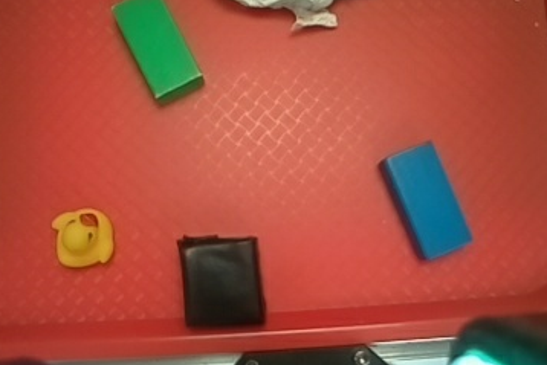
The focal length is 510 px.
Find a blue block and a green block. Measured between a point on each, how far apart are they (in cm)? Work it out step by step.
Blue block: at (424, 197), depth ≈ 29.1 cm
Green block: at (158, 45), depth ≈ 29.4 cm
Offset in the image plane ≈ 17.9 cm
Depth offset = 29.4 - 29.1 = 0.3 cm
Distance = sqrt(offset in the image plane^2 + depth offset^2) = sqrt(17.9^2 + 0.3^2) = 17.9 cm
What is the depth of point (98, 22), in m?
0.304
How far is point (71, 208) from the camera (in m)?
0.296
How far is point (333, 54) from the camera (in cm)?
30.5
